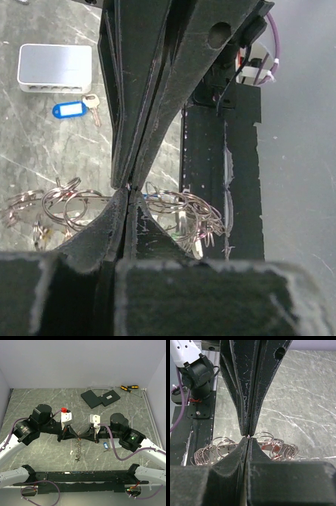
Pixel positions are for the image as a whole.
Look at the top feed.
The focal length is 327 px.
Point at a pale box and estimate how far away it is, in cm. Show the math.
Position in the image: (55, 66)
Edges: (17, 67), (92, 70)
Span in the image = √((92 - 17)² + (70 - 67)²) = 75 px
Physical span ≈ 10.6 cm
Distance = focal length · physical span / span in the image = 327 · 10.6 / 75 = 46.2 cm
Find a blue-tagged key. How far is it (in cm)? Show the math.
Position in the image: (71, 110)
Edges: (52, 112), (87, 107)
Span in the image = √((87 - 52)² + (112 - 107)²) = 35 px
Physical span ≈ 5.1 cm
Distance = focal length · physical span / span in the image = 327 · 5.1 / 35 = 47.6 cm
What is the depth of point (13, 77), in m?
0.480
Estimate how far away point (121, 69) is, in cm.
11.8
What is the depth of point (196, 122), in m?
0.497
